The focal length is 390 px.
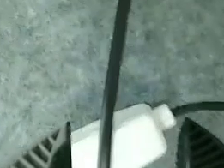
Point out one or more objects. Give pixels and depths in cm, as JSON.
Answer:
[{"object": "socket", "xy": [135, 145], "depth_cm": 16.1}]

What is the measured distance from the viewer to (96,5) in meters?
0.18

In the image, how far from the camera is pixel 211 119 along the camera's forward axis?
183mm

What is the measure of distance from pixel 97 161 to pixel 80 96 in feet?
0.13

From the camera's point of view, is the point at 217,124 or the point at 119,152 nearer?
the point at 119,152

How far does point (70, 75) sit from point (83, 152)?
0.143 ft

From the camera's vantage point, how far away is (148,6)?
0.18 metres

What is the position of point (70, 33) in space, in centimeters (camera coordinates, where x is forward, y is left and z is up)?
(18.8, 2.1, 2.5)

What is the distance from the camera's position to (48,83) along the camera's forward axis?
0.19m

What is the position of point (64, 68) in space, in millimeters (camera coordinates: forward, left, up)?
(190, 23, 8)

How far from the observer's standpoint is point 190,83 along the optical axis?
0.18 m

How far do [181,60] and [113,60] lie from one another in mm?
32

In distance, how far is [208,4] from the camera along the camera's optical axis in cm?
17.9

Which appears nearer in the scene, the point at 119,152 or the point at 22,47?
the point at 119,152

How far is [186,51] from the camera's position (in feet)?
0.60

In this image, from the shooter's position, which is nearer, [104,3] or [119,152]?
[119,152]

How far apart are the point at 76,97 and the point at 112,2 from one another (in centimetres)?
4.9

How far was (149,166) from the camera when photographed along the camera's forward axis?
189 mm
